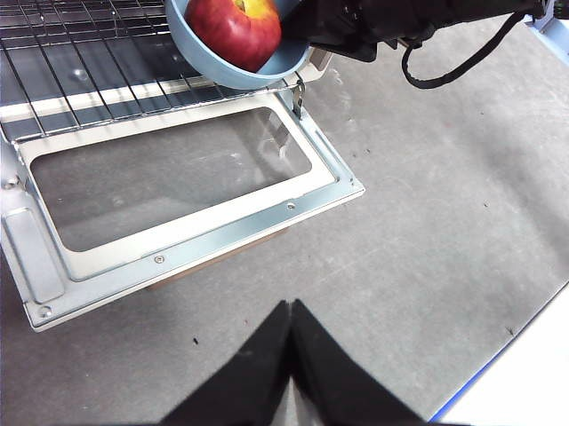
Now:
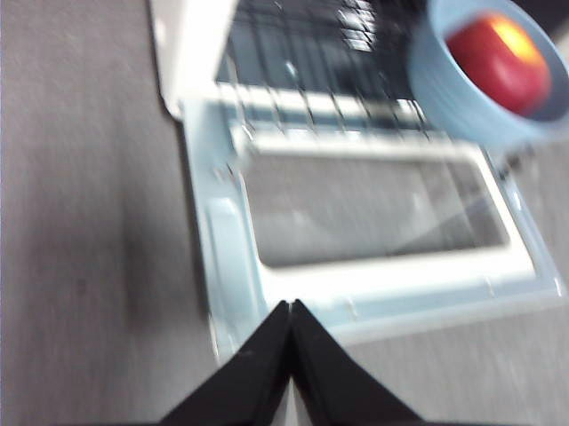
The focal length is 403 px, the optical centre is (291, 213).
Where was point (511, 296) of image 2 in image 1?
[311, 205]
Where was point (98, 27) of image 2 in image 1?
out of view
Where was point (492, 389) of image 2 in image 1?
[324, 281]
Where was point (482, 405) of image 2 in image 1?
[316, 296]
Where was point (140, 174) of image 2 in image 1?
out of view
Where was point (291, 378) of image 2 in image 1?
on the gripper
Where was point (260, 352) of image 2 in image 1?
on the gripper
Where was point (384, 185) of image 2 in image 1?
[200, 149]
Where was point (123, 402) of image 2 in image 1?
out of view
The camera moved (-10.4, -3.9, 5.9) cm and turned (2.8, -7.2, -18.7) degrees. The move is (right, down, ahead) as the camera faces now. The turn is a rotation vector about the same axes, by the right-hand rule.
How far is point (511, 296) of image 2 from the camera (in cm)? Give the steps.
In image 1: (311, 205)
Lens distortion: small
With the camera's turn undone = (311, 205) rotated by (-2.8, 7.2, 18.7) degrees = (360, 240)
Parallax in x = 360 - 511 = -151 px
Pixels from centre = 360 - 291 = 69 px
Depth = (focal length · move right - pixels from centre · move ahead) / parallax = (403 · (-10.4) - 69 · 5.9) / (-151) = (-4191.2 - 407.1) / (-151) = -4598.3 / (-151) = 30.5 cm
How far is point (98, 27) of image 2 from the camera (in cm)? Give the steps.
In image 1: out of view, so can't triangulate
Estimated depth ≈ 32.6 cm
